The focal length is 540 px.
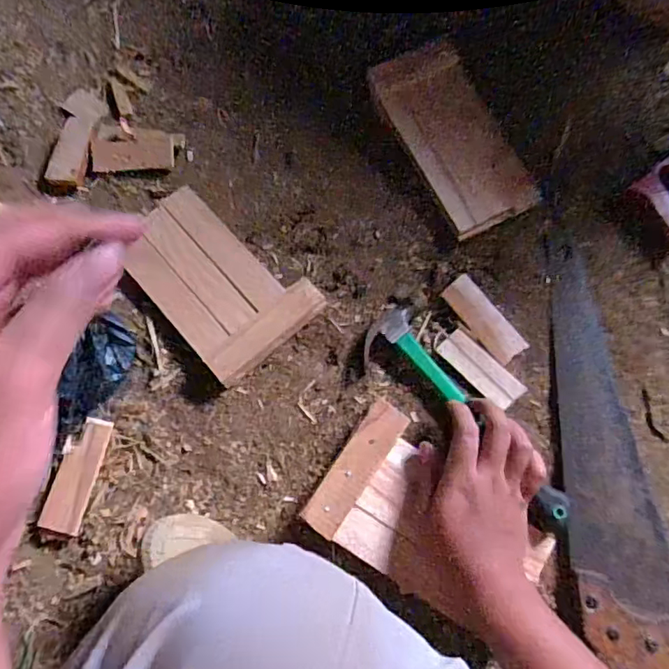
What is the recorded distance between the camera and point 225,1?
2.282 feet

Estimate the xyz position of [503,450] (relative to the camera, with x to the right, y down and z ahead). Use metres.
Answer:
(0.150, 0.103, 0.476)

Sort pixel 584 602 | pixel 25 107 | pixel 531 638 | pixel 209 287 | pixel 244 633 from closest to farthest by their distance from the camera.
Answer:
pixel 244 633 < pixel 531 638 < pixel 584 602 < pixel 209 287 < pixel 25 107

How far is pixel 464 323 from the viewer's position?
1.880 ft

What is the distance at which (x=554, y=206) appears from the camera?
595mm

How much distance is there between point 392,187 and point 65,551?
504 millimetres

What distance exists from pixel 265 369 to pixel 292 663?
1.060ft

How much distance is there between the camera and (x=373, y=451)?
51.2 cm

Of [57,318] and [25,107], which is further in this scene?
[25,107]

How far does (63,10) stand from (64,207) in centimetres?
28.2

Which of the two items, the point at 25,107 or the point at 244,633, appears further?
the point at 25,107

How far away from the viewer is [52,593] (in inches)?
19.61

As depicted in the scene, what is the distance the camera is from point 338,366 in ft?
1.848

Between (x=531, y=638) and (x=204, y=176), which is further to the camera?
(x=204, y=176)

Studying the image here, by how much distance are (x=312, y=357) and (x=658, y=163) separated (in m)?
0.448

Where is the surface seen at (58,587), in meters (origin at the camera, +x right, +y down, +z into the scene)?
(-0.257, 0.235, 0.498)

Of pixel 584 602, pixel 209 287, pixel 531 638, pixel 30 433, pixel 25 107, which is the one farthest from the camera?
pixel 25 107

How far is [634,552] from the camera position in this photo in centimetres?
50.1

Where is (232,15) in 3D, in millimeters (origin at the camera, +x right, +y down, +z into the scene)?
(-131, -409, 688)

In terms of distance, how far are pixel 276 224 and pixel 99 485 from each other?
0.330 m

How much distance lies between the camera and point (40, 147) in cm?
63.2

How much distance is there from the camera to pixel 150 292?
0.578 meters

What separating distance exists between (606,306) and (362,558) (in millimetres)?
362
